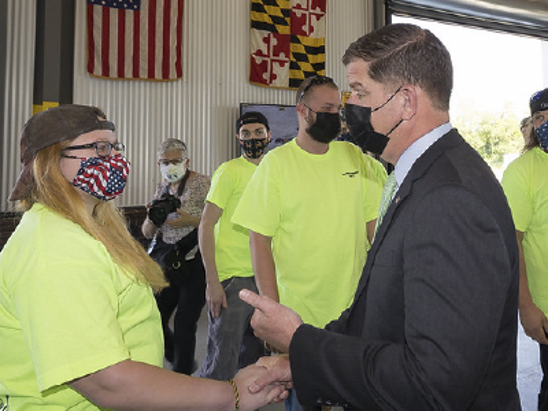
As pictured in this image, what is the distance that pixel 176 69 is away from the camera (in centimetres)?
674

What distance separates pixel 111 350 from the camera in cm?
96

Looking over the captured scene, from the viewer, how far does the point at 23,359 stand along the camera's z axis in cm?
107

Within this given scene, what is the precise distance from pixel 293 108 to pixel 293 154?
221 inches

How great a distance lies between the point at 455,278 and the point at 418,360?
0.18 metres

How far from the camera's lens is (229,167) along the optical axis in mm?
2872

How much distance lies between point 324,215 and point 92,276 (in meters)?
1.26

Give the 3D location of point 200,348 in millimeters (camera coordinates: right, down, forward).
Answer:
(-696, 1362, 4159)

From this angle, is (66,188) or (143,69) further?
(143,69)

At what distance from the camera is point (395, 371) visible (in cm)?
86

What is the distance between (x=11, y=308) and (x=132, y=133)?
583 centimetres

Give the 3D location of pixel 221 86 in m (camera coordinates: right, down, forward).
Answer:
(-0.87, -1.95, 7.19)

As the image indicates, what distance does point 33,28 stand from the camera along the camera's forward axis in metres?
5.95

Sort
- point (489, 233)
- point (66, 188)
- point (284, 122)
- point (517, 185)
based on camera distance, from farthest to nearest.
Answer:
point (284, 122) → point (517, 185) → point (66, 188) → point (489, 233)

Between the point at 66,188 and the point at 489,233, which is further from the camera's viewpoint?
the point at 66,188

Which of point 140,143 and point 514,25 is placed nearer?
point 140,143

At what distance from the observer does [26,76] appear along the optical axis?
586cm

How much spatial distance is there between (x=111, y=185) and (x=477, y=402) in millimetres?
1123

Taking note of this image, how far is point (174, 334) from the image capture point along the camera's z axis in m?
3.42

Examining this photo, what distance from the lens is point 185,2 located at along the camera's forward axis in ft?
22.7

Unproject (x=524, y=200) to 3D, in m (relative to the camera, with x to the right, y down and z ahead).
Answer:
(1.23, -0.02, 2.14)

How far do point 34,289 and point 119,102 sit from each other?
606 centimetres

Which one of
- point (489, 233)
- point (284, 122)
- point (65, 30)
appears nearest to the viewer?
point (489, 233)
